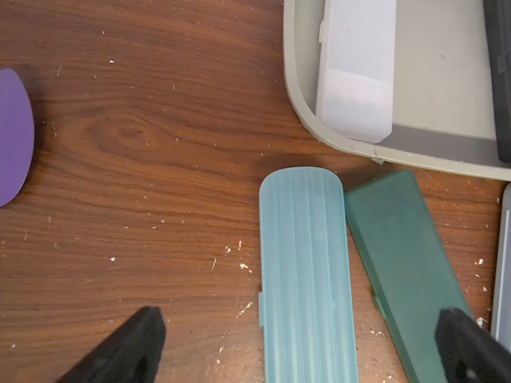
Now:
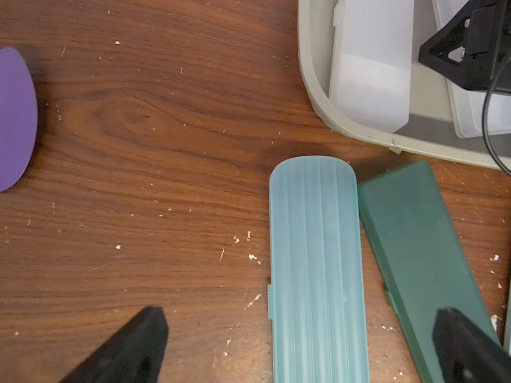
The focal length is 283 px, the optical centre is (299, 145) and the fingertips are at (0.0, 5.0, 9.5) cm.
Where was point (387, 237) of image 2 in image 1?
[373, 244]
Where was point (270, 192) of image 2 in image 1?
[260, 203]
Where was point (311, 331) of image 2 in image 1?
[302, 337]
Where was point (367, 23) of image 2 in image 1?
[351, 39]
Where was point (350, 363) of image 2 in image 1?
[340, 367]
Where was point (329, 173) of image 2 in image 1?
[316, 183]
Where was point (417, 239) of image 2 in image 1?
[402, 245]
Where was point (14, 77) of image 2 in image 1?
[12, 97]
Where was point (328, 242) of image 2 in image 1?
[316, 249]
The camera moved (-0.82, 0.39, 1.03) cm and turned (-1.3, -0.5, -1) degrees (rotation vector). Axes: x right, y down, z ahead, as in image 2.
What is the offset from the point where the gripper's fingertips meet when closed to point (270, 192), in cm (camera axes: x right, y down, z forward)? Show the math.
Match in image 1: (260, 203)
Lens distortion: small
Corrected for the turn = (260, 203) rotated by (1.3, 0.5, 1) degrees = (262, 196)
Parallax in x = 262 - 270 = -8 px, too small to triangulate
Depth by eye ≈ 23.2 cm
Right of the camera ≈ -2.4 cm
Down from the camera ≈ 3.6 cm
Offset = (right, down, depth) - fingertips = (-2.4, 3.6, 23.2) - (0.0, 5.0, 9.5) = (-2.4, -1.4, 13.7) cm
Would closing now pinch that exact spot? no
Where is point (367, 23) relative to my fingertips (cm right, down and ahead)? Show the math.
Match in image 1: (351, 39)
Lens distortion: small
Corrected for the turn = (351, 39) rotated by (1.3, 0.5, 1) degrees = (356, 32)
Parallax in x = 356 - 367 = -11 px
Pixels from centre = 356 - 299 = 57 px
Depth = (focal length * move right - pixels from centre * move ahead) / parallax = (283 * (-0.82) - 57 * 1.03) / (-11) = (-232.06 - 58.71) / (-11) = -290.77 / (-11) = 26.4 cm
Right of the camera ≈ 6.4 cm
Down from the camera ≈ -10.7 cm
Offset = (right, down, depth) - fingertips = (6.4, -10.7, 26.4) - (0.0, 5.0, 9.5) = (6.4, -15.7, 16.9) cm
Would closing now pinch that exact spot? no
